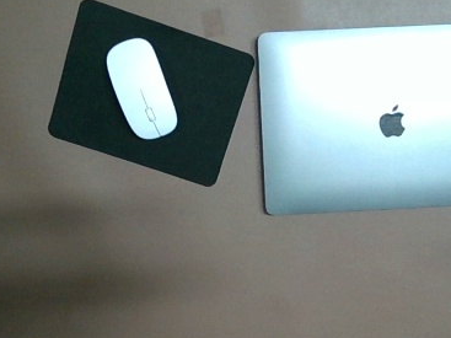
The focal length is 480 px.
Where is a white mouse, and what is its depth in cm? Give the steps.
Pixel: (141, 92)
Edge pixels: (124, 42), (158, 137)
Span in the image = sqrt((158 - 124)**2 + (137 - 42)**2) = 101 px
Actual span ~ 11.0 cm
Distance = focal length * actual span / span in the image = 480 * 11.0 / 101 = 52.3 cm
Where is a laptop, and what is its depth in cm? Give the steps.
Pixel: (382, 118)
Edge pixels: (388, 27), (396, 208)
Span in the image = sqrt((396 - 388)**2 + (208 - 27)**2) = 181 px
Actual span ~ 21.1 cm
Distance = focal length * actual span / span in the image = 480 * 21.1 / 181 = 56.0 cm
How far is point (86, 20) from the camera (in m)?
0.53
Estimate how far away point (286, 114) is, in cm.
55.2
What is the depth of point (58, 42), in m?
0.54
